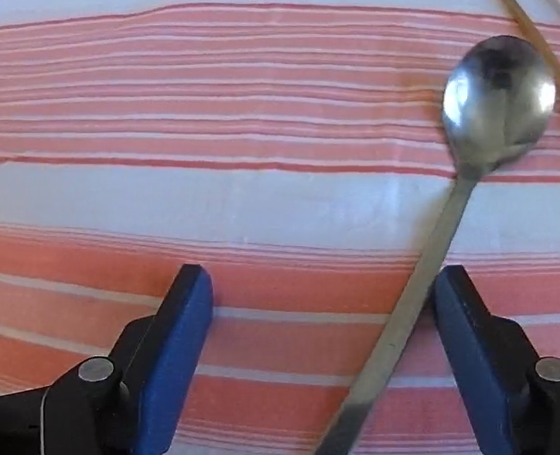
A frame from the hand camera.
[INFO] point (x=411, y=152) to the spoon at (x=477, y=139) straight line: 21 mm
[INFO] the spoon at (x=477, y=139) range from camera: 135 mm
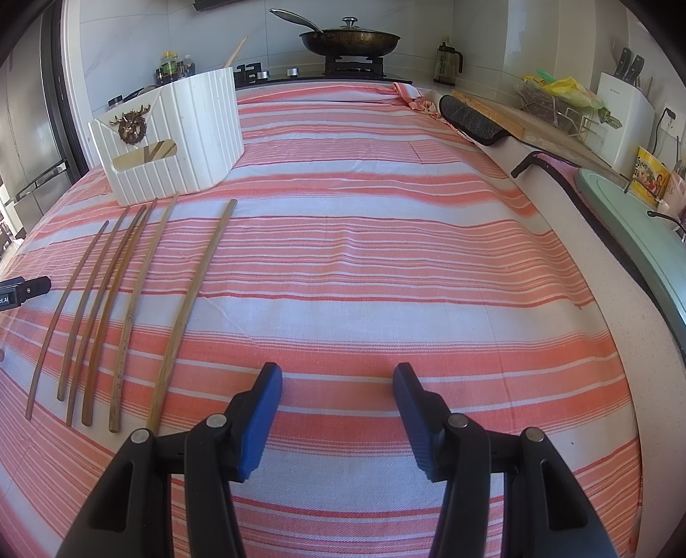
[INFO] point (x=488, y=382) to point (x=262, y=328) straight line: 122 mm
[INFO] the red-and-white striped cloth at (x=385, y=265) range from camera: 171 mm
